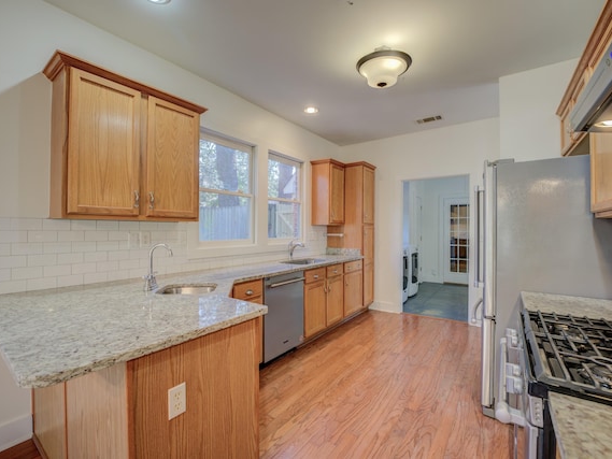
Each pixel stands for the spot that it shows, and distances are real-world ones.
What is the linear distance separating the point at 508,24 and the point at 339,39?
1.20 meters

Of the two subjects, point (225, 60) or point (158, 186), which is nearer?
point (158, 186)

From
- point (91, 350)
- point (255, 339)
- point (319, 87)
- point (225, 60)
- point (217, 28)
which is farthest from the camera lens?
point (319, 87)

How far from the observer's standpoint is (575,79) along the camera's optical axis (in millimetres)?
1866

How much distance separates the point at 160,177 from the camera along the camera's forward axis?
2.14 m

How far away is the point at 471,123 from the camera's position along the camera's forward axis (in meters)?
4.00

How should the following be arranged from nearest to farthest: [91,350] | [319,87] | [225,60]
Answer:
[91,350], [225,60], [319,87]

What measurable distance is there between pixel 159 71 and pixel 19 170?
4.37ft

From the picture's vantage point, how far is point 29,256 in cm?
178

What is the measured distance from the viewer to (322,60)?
8.29 ft

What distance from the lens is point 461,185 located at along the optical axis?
674cm

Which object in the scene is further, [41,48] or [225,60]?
[225,60]

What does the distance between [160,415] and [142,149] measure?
1.74 metres

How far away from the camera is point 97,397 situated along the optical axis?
106 cm

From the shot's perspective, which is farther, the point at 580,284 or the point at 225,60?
the point at 225,60

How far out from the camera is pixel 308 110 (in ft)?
11.7

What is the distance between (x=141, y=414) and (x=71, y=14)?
2556 mm

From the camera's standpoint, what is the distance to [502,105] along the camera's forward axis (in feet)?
9.20

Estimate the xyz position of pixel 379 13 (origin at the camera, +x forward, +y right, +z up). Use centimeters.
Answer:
(196, 49, 147)

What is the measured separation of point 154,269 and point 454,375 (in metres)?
2.81

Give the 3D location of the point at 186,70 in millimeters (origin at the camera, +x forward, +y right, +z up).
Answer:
(2670, -1118, 1486)

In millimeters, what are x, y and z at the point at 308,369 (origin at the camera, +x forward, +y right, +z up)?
(2735, 16, -1330)

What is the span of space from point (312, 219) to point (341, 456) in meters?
3.03
